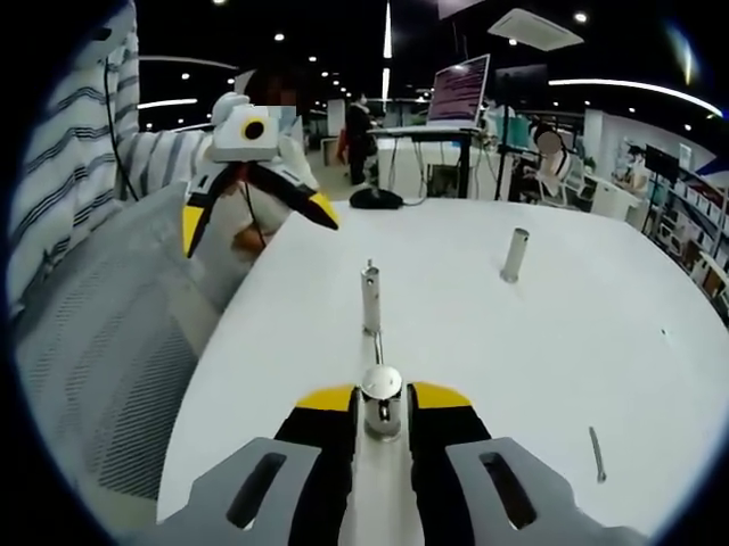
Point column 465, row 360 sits 18.1 centimetres from the camera.
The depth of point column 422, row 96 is 410.9 centimetres.
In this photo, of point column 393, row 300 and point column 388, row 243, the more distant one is point column 388, row 243.
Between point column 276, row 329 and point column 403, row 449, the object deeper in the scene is point column 276, row 329.
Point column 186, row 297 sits 21.4 centimetres from the camera.
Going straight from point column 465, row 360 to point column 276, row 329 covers 17.4 centimetres.
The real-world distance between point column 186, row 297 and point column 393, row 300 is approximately 23.8 centimetres.
